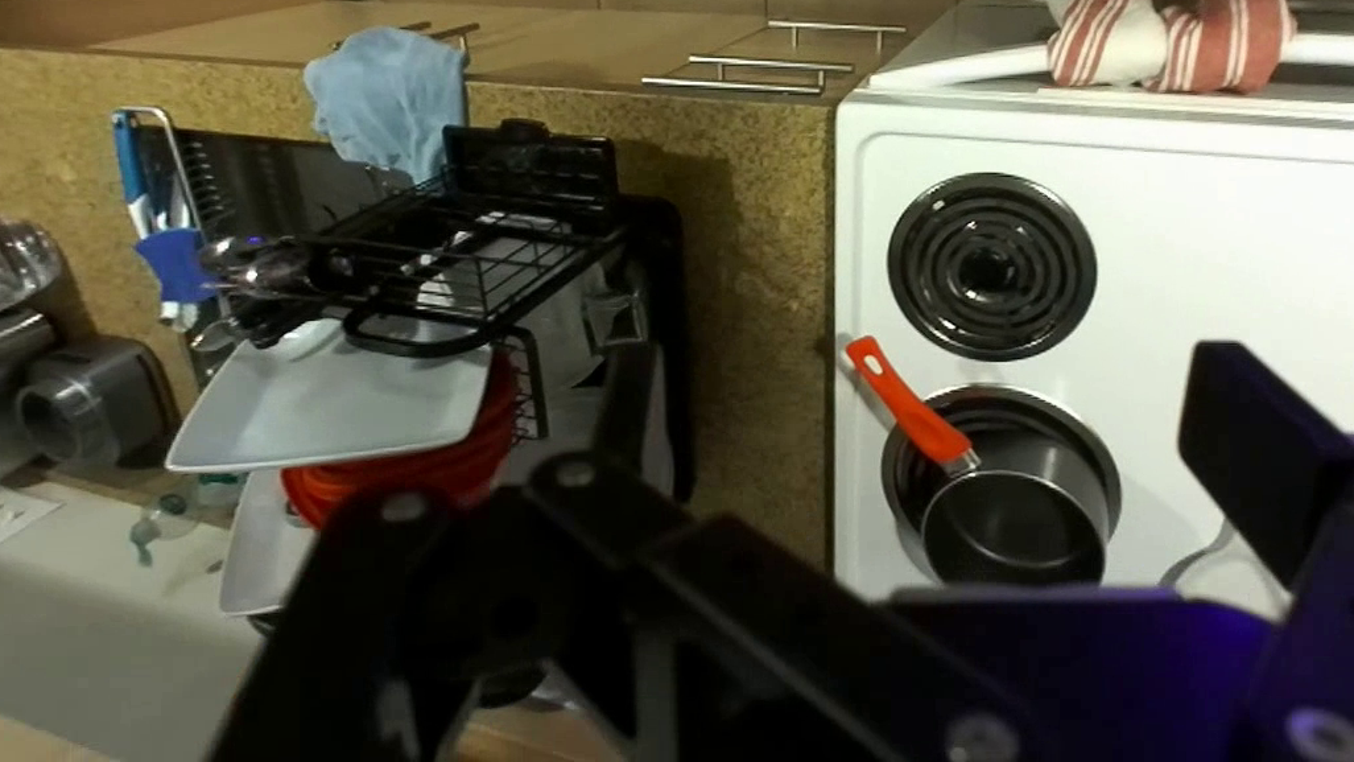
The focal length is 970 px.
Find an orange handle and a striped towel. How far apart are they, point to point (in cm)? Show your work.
Orange handle: at (908, 406), depth ≈ 86.1 cm
Striped towel: at (1226, 9), depth ≈ 80.4 cm
Offset in the image plane ≈ 42.1 cm
Depth offset = 86.1 − 80.4 = 5.7 cm
Distance = √(offset in the image plane² + depth offset²) = √(42.1² + 5.7²) = 42.5 cm
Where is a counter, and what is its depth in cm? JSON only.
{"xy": [755, 340], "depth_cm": 105.2}
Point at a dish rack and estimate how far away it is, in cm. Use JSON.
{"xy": [547, 287], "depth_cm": 81.3}
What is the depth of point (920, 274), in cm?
91.2
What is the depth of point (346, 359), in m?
0.788
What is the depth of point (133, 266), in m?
1.360
